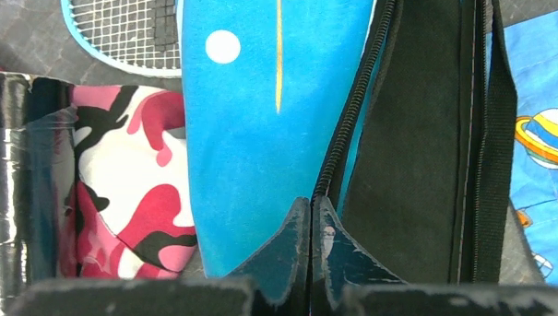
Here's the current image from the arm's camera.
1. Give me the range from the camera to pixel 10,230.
Around 26.9 cm.
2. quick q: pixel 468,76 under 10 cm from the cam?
No.
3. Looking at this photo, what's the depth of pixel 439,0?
Around 24.9 cm.
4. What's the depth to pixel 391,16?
Around 17.9 cm.
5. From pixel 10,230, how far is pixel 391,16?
Around 26.3 cm.
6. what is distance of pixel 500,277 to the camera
Around 24.7 cm.
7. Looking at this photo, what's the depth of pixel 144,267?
Around 30.1 cm.
